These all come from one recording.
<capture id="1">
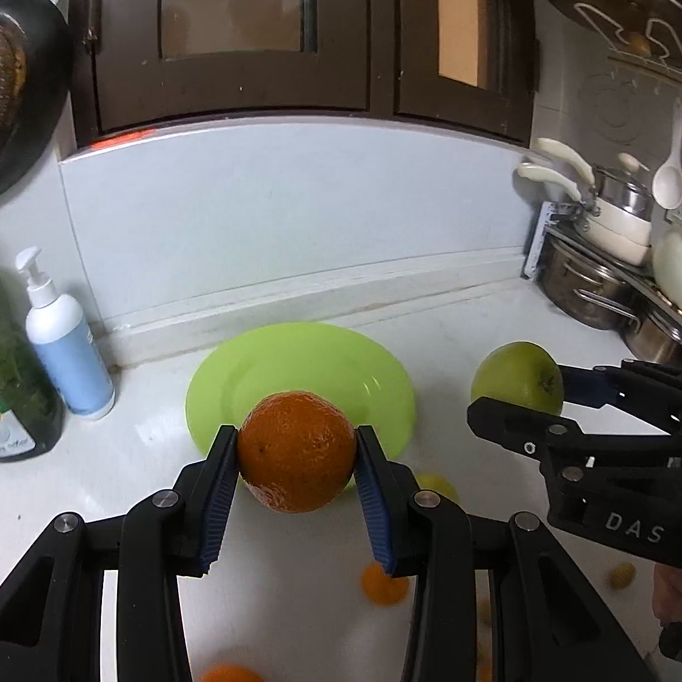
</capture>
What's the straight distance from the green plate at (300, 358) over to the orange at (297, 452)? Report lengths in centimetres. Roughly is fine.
28cm

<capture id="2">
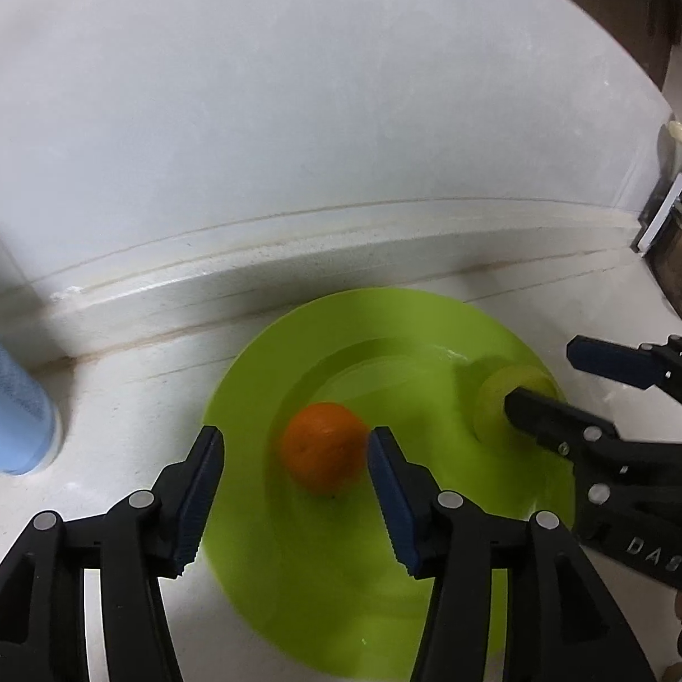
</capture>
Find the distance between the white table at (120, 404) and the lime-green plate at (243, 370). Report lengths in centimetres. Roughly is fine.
8cm

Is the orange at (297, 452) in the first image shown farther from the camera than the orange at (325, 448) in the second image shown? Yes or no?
no

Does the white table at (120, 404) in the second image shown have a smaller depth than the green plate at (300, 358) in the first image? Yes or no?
yes

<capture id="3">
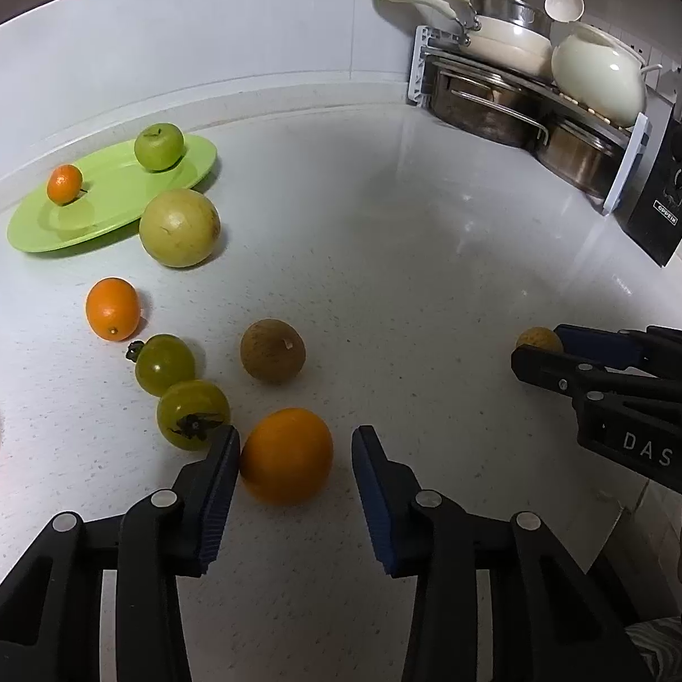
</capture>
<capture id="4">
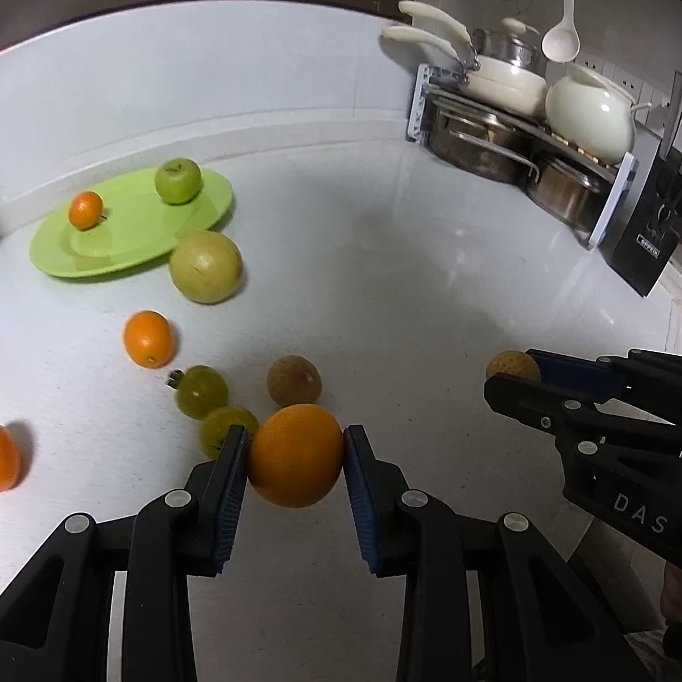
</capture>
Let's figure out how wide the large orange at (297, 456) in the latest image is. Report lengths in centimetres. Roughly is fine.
3cm

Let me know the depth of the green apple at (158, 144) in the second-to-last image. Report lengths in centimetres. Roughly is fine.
26cm

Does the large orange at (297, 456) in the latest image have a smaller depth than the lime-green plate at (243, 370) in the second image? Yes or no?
yes

